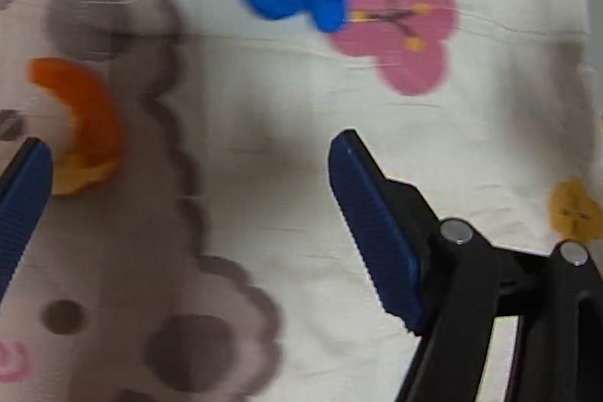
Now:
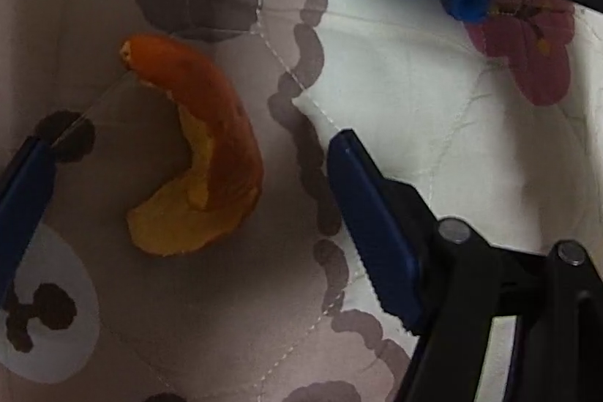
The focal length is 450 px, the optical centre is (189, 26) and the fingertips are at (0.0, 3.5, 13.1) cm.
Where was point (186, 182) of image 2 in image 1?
[75, 151]
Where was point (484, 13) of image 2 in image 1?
[344, 22]
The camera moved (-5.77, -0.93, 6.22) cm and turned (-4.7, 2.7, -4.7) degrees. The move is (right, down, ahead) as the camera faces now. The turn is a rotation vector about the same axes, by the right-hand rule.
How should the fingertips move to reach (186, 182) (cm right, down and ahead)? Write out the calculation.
Match in image 1: (75, 151)
Lens distortion: small
Corrected for the turn = (75, 151) rotated by (4.7, -2.7, 4.7) degrees = (46, 103)
Parallax in x = 46 - 186 = -140 px
Pixels from centre = 46 - 189 = -143 px
Depth = (focal length * move right - pixels from centre * move ahead) / parallax = (450 * (-5.77) - (-143) * 6.22) / (-140) = (-2596.5 - (-889.46)) / (-140) = -1707.04 / (-140) = 12.2 cm
Right of the camera ≈ -0.1 cm
Down from the camera ≈ 4.4 cm
Offset = (right, down, depth) - fingertips = (-0.1, 4.4, 12.2) - (0.0, 3.5, 13.1) = (-0.1, 0.9, -0.9) cm
Between the fingers? yes
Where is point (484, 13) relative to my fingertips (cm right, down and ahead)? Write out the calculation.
Match in image 1: (344, 22)
Lens distortion: too large to triangulate
Estimated depth ≈ 16.1 cm
Right of the camera ≈ 12.4 cm
Down from the camera ≈ -0.5 cm
Offset = (right, down, depth) - fingertips = (12.4, -0.5, 16.1) - (0.0, 3.5, 13.1) = (12.4, -4.0, 3.0) cm
Between the fingers? no
